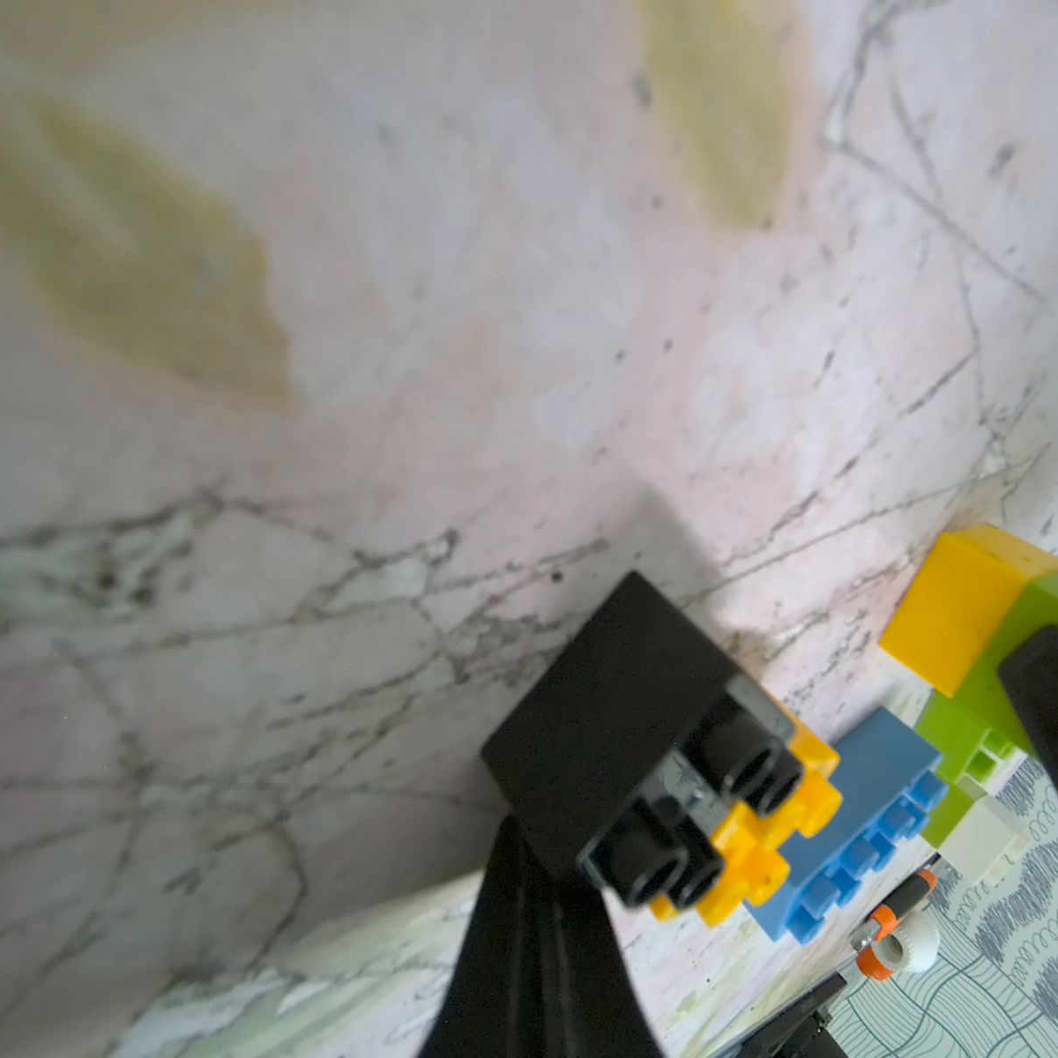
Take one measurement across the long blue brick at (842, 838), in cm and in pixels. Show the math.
True size ~ 6.9 cm
Edges: (773, 939), (916, 733)
Size in pixels = sqrt((916 - 773)**2 + (939 - 733)**2) = 251 px
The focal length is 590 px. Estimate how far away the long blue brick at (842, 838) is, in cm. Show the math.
Depth = focal length * true size / size in pixels = 590 * 6.9 / 251 = 16.2 cm
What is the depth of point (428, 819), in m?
0.081
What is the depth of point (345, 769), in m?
0.067
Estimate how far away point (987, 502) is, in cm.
14.8
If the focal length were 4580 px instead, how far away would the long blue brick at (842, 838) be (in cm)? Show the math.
Depth = focal length * true size / size in pixels = 4580 * 6.9 / 251 = 125.9 cm
